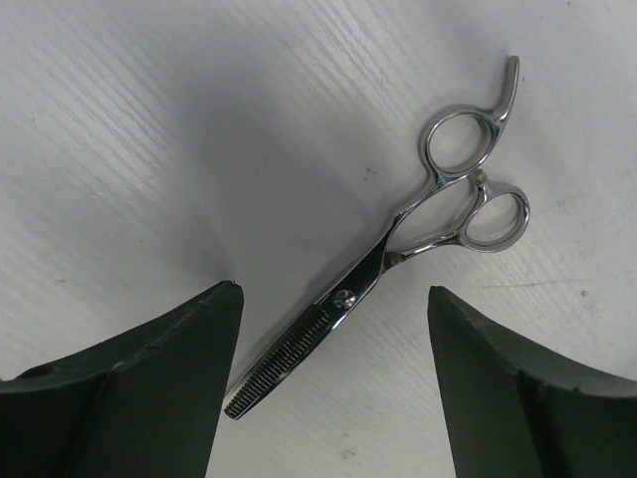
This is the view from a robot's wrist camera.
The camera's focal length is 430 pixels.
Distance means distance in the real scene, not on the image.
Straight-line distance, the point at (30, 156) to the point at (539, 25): 16.3 centimetres.
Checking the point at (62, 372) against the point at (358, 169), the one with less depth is the point at (62, 372).
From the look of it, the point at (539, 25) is 13.3 centimetres from the camera.
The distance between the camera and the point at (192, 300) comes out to 12.6 centimetres.
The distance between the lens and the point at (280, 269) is 15.9 centimetres.
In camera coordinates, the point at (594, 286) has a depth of 17.9 centimetres.
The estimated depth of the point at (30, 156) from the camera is 13.5 centimetres.
